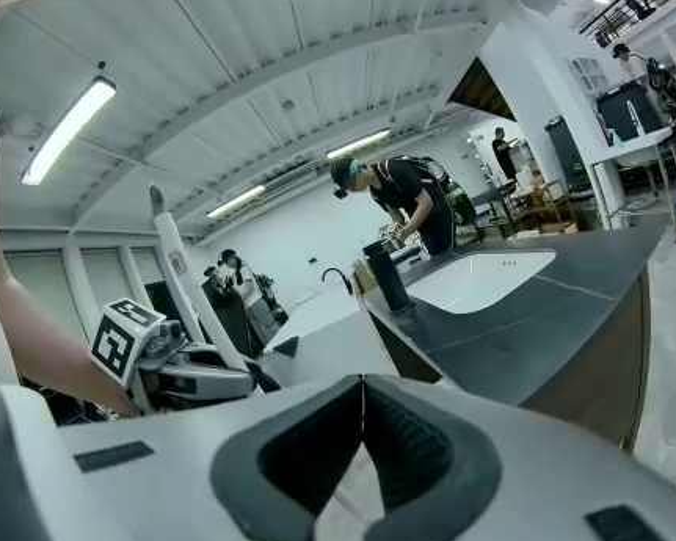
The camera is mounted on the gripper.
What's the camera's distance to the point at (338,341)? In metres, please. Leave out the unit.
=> 1.532
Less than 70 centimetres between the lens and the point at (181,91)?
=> No
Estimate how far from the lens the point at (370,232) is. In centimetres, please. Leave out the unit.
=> 410.6
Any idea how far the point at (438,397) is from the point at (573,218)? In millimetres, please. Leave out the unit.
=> 3021
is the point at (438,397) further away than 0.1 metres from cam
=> No
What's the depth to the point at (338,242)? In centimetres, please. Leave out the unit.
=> 415.0
